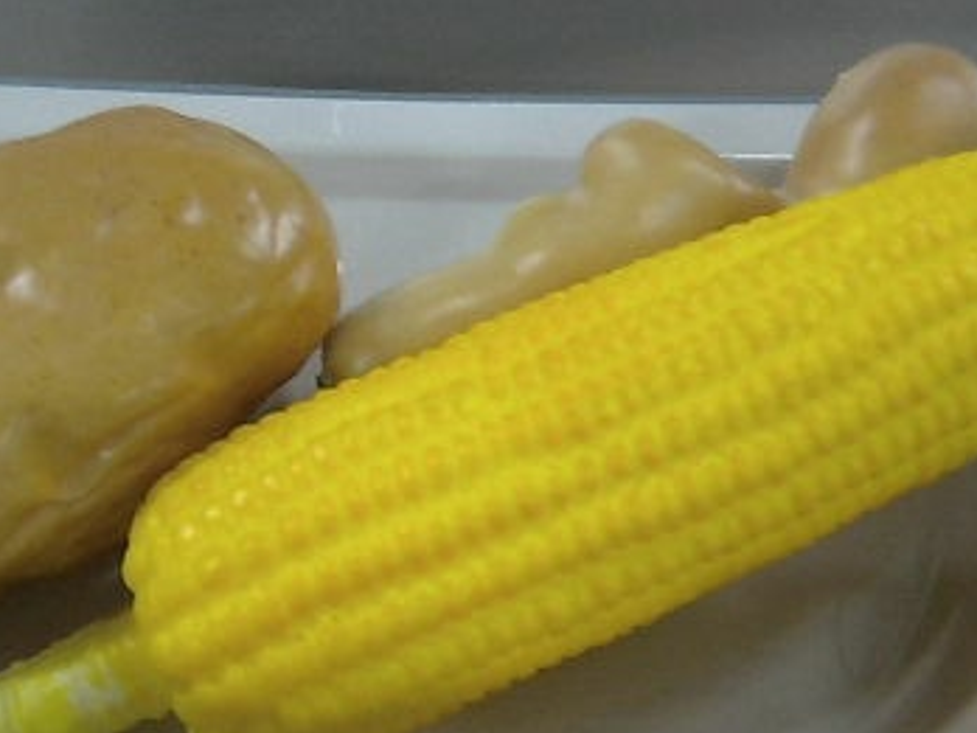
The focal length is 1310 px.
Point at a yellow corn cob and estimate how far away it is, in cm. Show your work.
Position in the image: (478, 509)
Endpoints: (555, 294), (692, 599)
Apparent span = sqrt((692 - 555)^2 + (599 - 294)^2) = 334 px
Actual span ≈ 4.6 cm
Distance from the camera = focal length * actual span / apparent span = 1310 * 4.6 / 334 = 18.0 cm
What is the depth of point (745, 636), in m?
0.216
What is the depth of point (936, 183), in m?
0.190
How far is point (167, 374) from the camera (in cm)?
18.6
